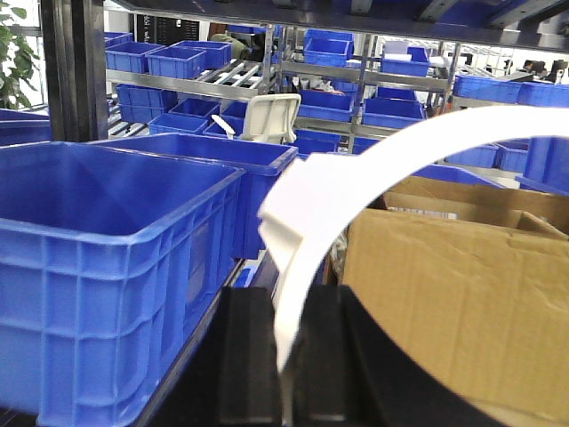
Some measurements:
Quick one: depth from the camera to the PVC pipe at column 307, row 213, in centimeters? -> Around 10.4 cm.
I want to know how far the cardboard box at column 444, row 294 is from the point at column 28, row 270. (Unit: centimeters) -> 32.8 cm or so.
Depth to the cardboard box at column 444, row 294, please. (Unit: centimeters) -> 38.7 cm, roughly.
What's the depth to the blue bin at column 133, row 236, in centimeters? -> Roughly 30.8 cm.
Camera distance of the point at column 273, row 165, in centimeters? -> Looks like 72.7 cm.
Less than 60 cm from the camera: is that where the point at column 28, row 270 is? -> Yes.
